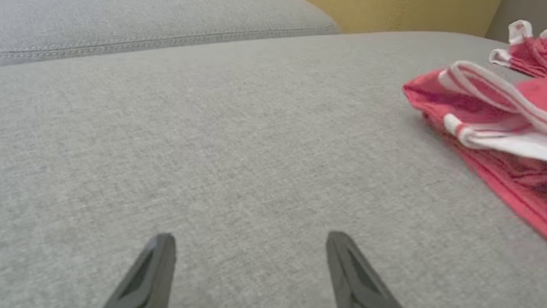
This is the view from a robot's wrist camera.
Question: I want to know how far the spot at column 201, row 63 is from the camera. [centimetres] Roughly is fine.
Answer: 27

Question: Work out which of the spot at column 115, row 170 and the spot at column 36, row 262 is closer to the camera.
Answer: spot at column 36, row 262

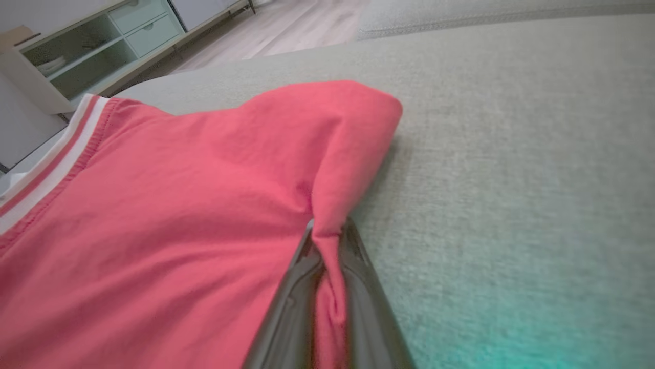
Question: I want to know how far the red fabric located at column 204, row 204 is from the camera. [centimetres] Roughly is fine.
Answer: 11

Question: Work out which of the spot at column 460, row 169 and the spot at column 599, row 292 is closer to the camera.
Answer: spot at column 599, row 292

